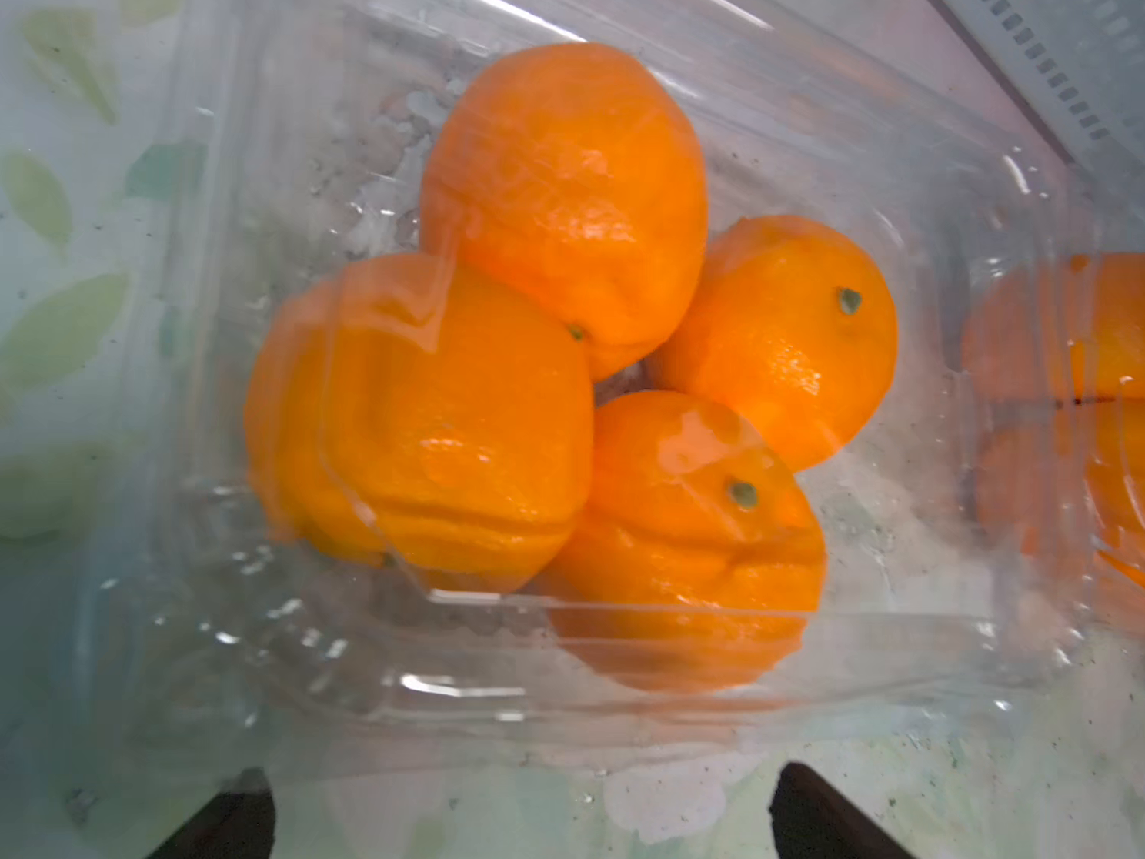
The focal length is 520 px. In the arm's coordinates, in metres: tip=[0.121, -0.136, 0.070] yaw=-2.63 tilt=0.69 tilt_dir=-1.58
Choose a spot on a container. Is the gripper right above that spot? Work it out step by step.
Container: at (322, 188)
Where the gripper would land: (443, 685)
Error right in the picture ≈ -0.039 m
Error up in the picture ≈ 0.138 m
Picture right, in the arm's axes = (cos(yaw), sin(yaw)) = (cos(-2.63), sin(-2.63)) = (-0.872, -0.490)
Picture up, in the arm's axes = (-sin(yaw), cos(yaw)) = (0.490, -0.872)
Move = error right × picture right + error up × picture up = -0.039 × (-0.872, -0.490) + 0.138 × (0.490, -0.872) = (0.102, -0.101) m
Goal = tip + move = (0.121, -0.136) + (0.102, -0.101) = (0.223, -0.237) m
Distance to move = √(0.102² + (-0.101)²) = 0.144 m
Lined up (within 0.02 m)? 0.144 ≥ 0.02, so no
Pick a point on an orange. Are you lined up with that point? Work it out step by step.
Orange: at (563, 179)
Where the gripper would land: (443, 685)
Error right in the picture ≈ 0.010 m
Error up in the picture ≈ 0.115 m
Picture right, in the arm's axes = (cos(yaw), sin(yaw)) = (cos(-2.63), sin(-2.63)) = (-0.872, -0.490)
Picture up, in the arm's axes = (-sin(yaw), cos(yaw)) = (0.490, -0.872)
Move = error right × picture right + error up × picture up = 0.010 × (-0.872, -0.490) + 0.115 × (0.490, -0.872) = (0.048, -0.105) m
Goal = tip + move = (0.121, -0.136) + (0.048, -0.105) = (0.169, -0.241) m
Distance to move = √(0.048² + (-0.105)²) = 0.115 m
Lined up (within 0.02 m)? 0.115 ≥ 0.02, so no
